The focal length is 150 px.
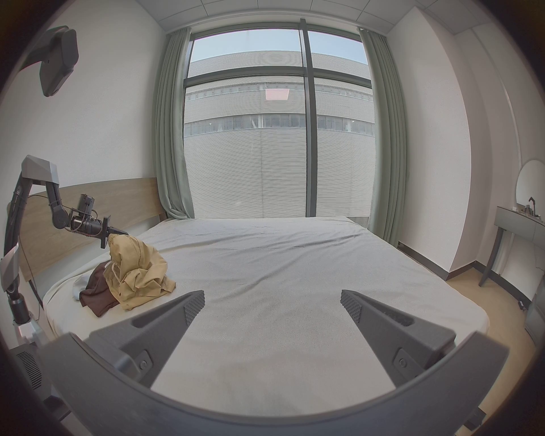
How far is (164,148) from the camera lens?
1.199 m

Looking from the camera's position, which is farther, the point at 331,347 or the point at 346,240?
the point at 346,240

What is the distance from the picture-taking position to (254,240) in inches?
36.43

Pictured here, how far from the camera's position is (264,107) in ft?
4.340

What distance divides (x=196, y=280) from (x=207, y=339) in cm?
28.3

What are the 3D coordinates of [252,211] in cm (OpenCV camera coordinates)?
(-22.0, -7.5, 160.4)

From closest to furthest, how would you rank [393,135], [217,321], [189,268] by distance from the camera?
1. [217,321]
2. [189,268]
3. [393,135]

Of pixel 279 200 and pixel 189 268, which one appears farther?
pixel 279 200

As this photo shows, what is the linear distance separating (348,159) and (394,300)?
1409 millimetres

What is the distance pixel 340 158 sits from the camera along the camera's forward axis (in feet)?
4.521

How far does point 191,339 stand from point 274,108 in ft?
5.986

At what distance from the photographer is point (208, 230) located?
1.133 metres

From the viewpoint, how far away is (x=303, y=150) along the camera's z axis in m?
1.459

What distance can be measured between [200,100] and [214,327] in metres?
1.959

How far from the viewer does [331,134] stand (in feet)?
4.331

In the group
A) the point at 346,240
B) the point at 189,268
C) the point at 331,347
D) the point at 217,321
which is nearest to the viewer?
the point at 331,347

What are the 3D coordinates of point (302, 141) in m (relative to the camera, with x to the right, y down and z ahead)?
(0.319, -0.810, 1.437)

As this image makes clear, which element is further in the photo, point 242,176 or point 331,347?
point 242,176

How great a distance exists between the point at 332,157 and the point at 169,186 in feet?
5.564

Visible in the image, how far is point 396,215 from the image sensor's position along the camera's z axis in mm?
1323

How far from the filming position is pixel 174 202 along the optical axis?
1378 mm

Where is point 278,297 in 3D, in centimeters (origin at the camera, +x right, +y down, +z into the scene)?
(2.0, 26.7, 46.1)

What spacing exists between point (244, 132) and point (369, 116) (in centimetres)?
140.1
